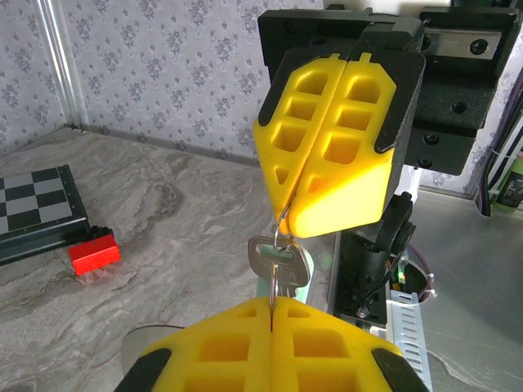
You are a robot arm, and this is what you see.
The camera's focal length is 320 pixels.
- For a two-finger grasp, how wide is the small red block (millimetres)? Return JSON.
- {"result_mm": 40}
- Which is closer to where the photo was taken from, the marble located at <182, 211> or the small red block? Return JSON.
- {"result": "small red block"}
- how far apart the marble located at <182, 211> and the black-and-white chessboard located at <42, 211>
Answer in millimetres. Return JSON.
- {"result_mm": 213}
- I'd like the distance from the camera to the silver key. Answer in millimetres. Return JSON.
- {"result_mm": 106}
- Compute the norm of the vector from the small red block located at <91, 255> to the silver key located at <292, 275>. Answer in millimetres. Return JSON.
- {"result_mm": 420}
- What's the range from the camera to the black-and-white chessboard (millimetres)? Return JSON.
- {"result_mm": 483}
